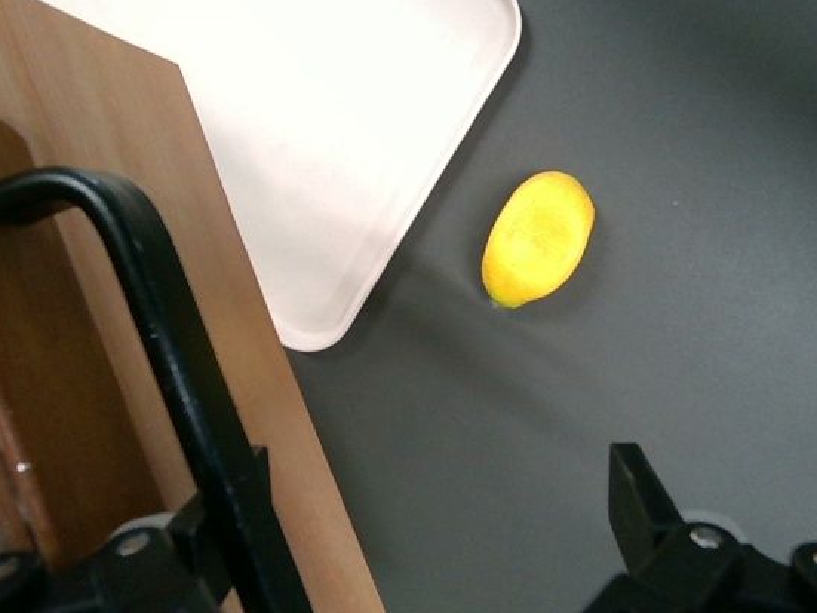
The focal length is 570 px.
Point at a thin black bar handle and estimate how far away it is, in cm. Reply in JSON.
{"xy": [153, 302], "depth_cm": 10.7}
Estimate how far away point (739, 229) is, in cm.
34.5
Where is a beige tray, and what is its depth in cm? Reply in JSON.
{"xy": [288, 79], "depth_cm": 37.1}
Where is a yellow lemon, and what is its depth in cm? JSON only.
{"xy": [537, 238], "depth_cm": 32.0}
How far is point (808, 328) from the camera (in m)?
0.344
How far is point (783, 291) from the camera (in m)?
0.344
